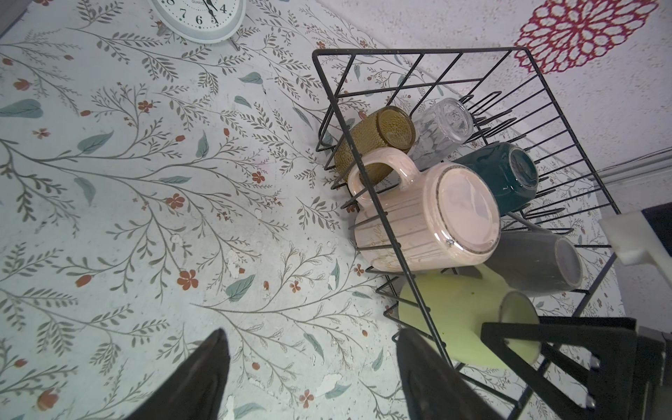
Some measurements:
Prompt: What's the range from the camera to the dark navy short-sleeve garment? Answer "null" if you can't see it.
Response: null

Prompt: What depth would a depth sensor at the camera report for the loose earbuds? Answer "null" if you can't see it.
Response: null

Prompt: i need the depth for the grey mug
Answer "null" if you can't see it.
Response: Approx. 0.257 meters

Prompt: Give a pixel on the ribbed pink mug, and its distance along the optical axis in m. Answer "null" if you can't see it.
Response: (429,225), 0.192 meters

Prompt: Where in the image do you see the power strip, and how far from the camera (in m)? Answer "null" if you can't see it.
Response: null

